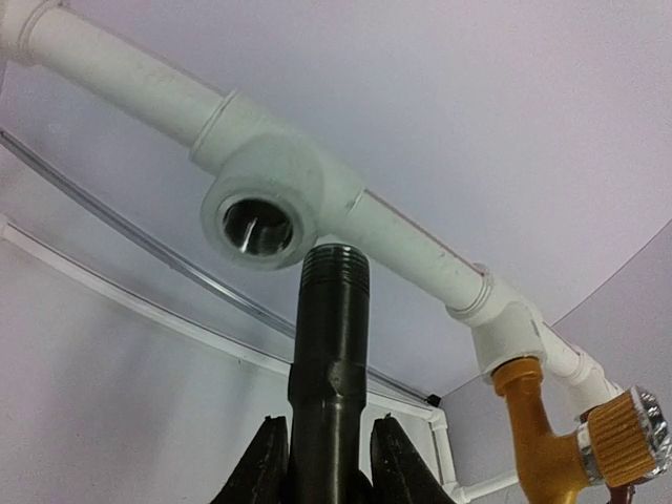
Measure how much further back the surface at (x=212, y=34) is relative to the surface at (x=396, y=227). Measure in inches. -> 9.4 inches.
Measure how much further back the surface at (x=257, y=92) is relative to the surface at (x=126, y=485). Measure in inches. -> 5.8 inches.
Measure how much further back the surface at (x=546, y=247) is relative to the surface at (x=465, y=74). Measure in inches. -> 5.3 inches.
